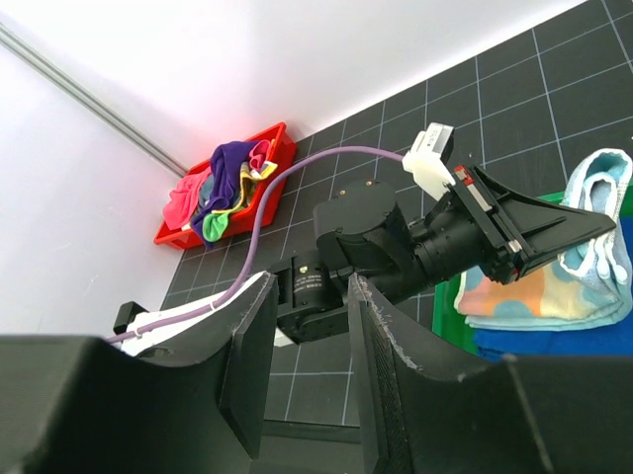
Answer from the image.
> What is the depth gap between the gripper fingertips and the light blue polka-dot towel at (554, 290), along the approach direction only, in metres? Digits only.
0.133
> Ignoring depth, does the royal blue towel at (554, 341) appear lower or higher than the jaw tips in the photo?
lower
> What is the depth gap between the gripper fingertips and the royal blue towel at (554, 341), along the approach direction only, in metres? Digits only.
0.091
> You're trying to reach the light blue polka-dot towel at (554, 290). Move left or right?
right
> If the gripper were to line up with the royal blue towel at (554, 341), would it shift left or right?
right
